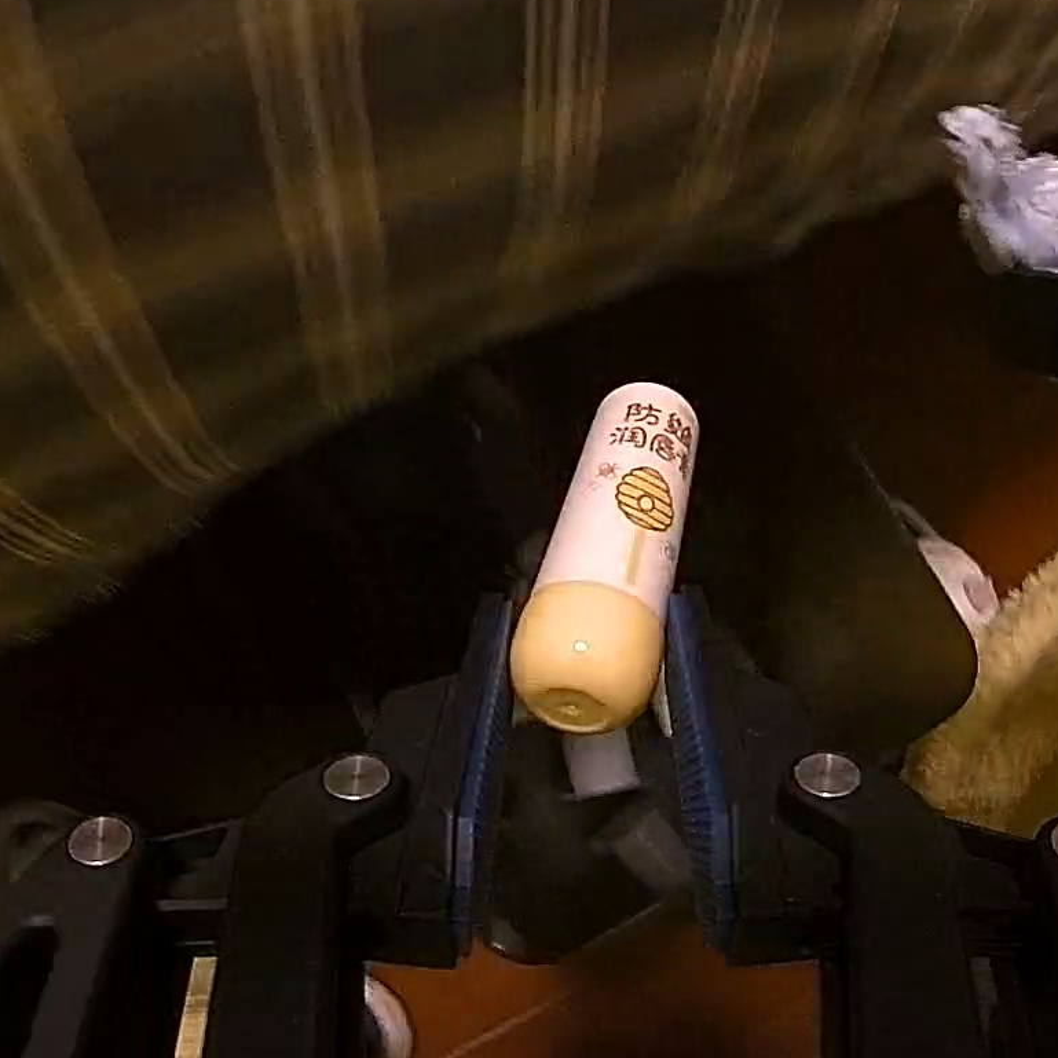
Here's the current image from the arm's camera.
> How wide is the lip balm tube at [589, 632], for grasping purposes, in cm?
approximately 1.9 centimetres
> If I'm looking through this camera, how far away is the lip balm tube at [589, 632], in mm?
approximately 111 millimetres
